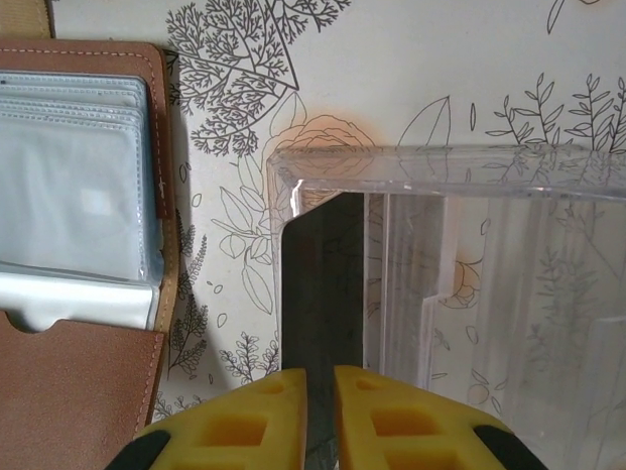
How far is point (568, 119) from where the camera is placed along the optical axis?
4.46 inches

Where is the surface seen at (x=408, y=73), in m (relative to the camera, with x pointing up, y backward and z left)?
(0.048, -0.117, -0.029)

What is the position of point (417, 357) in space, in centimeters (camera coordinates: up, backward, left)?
(-4.5, -14.4, -3.8)

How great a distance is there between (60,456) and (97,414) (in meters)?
0.018

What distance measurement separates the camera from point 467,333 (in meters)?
0.138

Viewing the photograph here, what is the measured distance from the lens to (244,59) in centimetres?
12.3

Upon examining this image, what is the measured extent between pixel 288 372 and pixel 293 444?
0.080ft

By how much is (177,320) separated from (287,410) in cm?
10.1

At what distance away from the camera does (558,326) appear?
0.132m

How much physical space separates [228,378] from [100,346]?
5.0cm

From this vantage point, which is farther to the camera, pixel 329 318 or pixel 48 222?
pixel 48 222

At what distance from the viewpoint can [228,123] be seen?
0.130 meters

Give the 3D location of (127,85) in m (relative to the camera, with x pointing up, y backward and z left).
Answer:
(0.048, -0.125, 0.059)

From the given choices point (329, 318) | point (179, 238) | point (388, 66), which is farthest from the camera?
point (179, 238)

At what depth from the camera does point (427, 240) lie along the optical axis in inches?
5.11

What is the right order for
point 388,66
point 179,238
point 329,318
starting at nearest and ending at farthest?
1. point 329,318
2. point 388,66
3. point 179,238

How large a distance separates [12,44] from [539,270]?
0.190 metres

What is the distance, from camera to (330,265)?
92mm

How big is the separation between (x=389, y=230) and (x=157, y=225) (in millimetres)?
81

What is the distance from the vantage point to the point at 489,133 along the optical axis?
118 mm

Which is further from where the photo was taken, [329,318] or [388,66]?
[388,66]

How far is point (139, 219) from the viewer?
130mm

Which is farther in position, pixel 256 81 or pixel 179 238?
pixel 179 238
